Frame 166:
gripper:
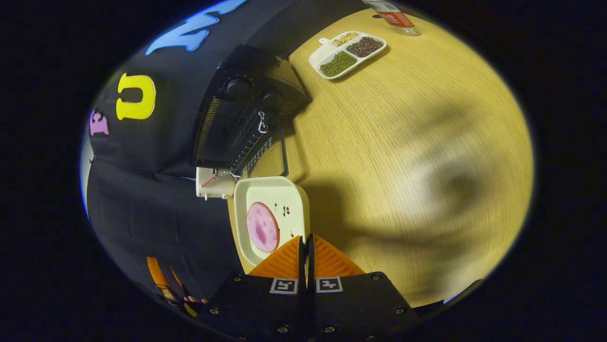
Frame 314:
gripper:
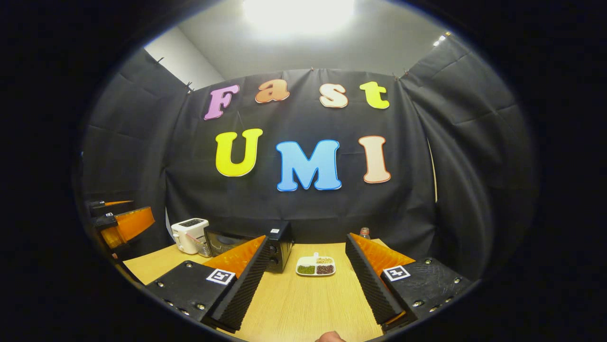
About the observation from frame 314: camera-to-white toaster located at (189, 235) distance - 49.0 centimetres
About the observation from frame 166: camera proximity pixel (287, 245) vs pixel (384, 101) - pixel (287, 245)
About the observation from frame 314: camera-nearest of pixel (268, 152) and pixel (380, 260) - pixel (380, 260)
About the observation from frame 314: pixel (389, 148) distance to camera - 79.5 centimetres
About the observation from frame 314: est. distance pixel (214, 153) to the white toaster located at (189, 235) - 59.1 centimetres
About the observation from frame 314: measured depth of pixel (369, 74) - 91.1 centimetres
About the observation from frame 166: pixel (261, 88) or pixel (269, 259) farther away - pixel (261, 88)
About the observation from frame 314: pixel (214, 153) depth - 84.5 centimetres
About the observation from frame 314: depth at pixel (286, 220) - 78.2 centimetres
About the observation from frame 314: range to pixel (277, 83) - 92.0 centimetres
